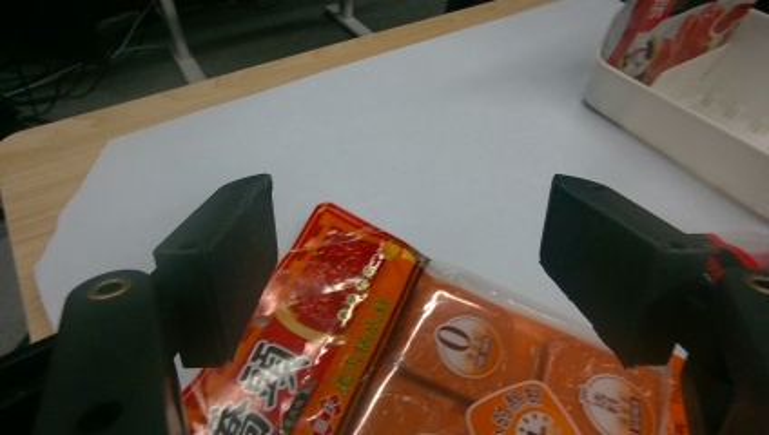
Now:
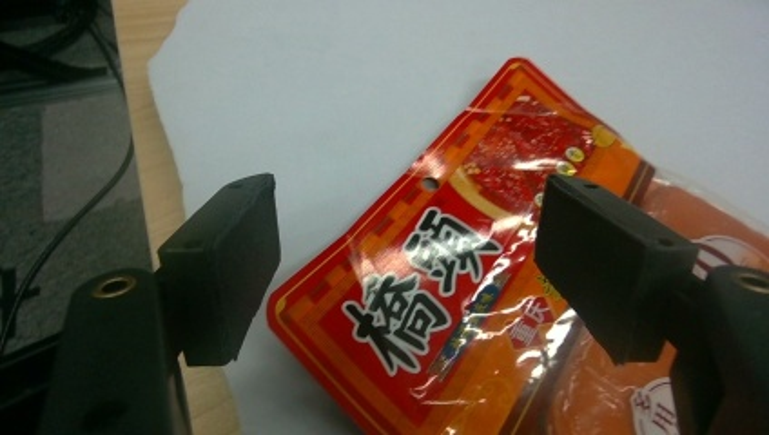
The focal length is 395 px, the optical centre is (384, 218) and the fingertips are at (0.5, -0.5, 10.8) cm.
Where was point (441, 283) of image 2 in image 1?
[266, 400]
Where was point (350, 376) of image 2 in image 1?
out of view
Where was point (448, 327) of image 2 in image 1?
[271, 433]
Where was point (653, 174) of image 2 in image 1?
[423, 275]
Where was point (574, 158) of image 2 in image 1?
[368, 274]
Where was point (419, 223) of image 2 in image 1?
[251, 356]
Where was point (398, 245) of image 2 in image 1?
[234, 378]
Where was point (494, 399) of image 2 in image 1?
out of view
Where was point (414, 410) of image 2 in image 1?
out of view
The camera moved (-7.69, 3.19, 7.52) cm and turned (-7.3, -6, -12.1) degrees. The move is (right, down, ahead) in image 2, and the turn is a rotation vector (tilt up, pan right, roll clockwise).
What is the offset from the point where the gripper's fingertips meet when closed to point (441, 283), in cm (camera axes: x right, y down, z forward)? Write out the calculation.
In image 1: (266, 400)
Lens distortion: small
With the camera's turn undone = (266, 400) rotated by (7.3, 6, 12.1) degrees = (286, 316)
Parallax in x = 286 - 441 = -155 px
Pixels from centre = 286 - 384 = -98 px
Depth = (focal length * move right - pixels from centre * move ahead) / parallax = (395 * (-7.69) - (-98) * 7.52) / (-155) = (-3037.55 - (-736.96)) / (-155) = -2300.59 / (-155) = 14.8 cm
Right of the camera = (x - centre x) * depth / focal length = (441 - 384) * 14.8 / 395 = 2.1 cm
Down from the camera = (y - centre y) * depth / focal length = (283 - 218) * 14.8 / 395 = 2.4 cm
From the fingertips = (right, down, depth) - fingertips = (2.1, 2.4, 14.8) - (0.5, -0.5, 10.8) = (1.6, 2.9, 4.0) cm
Between the fingers? no
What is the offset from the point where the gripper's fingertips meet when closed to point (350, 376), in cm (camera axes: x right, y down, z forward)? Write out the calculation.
In image 1: out of view, so can't triangulate
Depth by eye ≈ 12.1 cm
Right of the camera = (x - centre x) * depth / focal length = (350 - 384) * 12.1 / 395 = -1.0 cm
Down from the camera = (y - centre y) * depth / focal length = (376 - 218) * 12.1 / 395 = 4.8 cm
From the fingertips = (right, down, depth) - fingertips = (-1.0, 4.8, 12.1) - (0.5, -0.5, 10.8) = (-1.5, 5.3, 1.3) cm
Between the fingers? no
